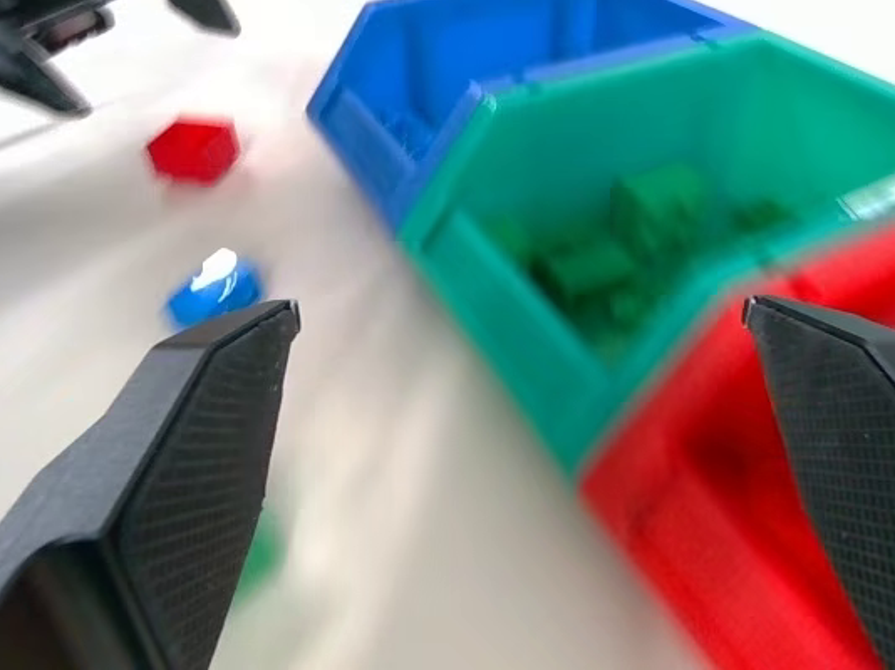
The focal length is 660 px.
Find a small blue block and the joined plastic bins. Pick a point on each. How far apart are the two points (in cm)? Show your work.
Small blue block: pixel (217, 287), depth ≈ 25.3 cm
Joined plastic bins: pixel (520, 354), depth ≈ 20.6 cm
Offset in the image plane ≈ 11.6 cm
Depth offset = 25.3 − 20.6 = 4.7 cm
Distance = √(offset in the image plane² + depth offset²) = √(11.6² + 4.7²) = 12.5 cm
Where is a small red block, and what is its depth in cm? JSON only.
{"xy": [193, 148], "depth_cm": 32.6}
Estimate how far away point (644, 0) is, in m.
0.33
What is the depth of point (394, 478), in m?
0.22
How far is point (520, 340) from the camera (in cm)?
20.7
